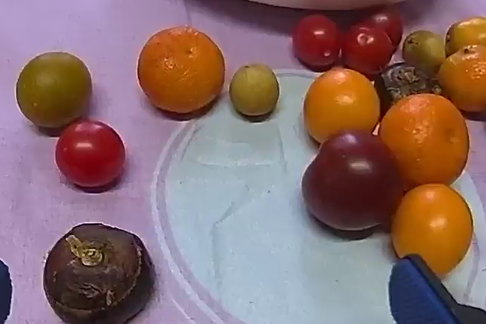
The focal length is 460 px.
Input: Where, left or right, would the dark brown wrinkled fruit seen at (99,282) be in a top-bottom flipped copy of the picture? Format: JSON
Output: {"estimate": "left"}
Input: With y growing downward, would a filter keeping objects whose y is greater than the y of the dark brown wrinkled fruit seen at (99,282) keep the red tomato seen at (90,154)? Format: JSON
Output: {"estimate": "no"}
